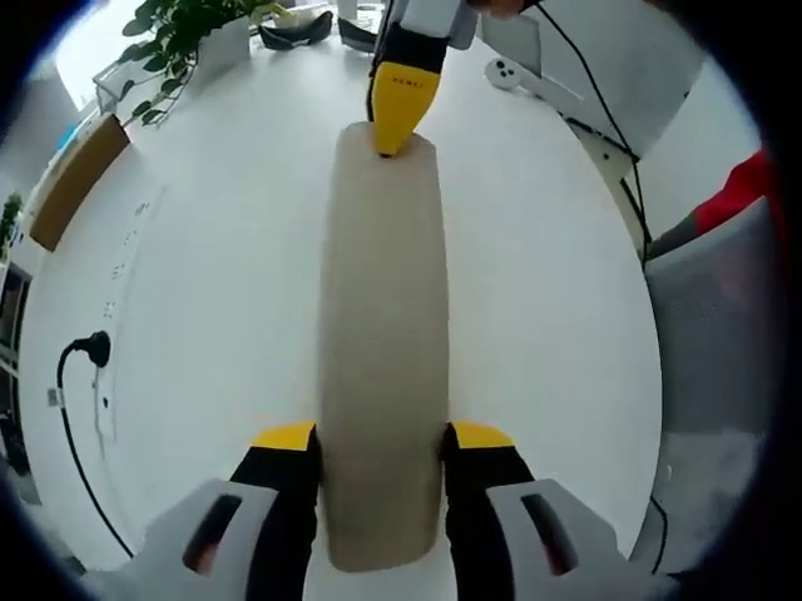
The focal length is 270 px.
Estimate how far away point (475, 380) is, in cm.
16.3
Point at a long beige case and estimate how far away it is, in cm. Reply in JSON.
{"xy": [382, 363], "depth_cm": 9.6}
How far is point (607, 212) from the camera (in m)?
0.229
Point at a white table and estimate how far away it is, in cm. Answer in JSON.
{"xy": [201, 301], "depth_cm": 16.8}
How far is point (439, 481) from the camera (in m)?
0.093
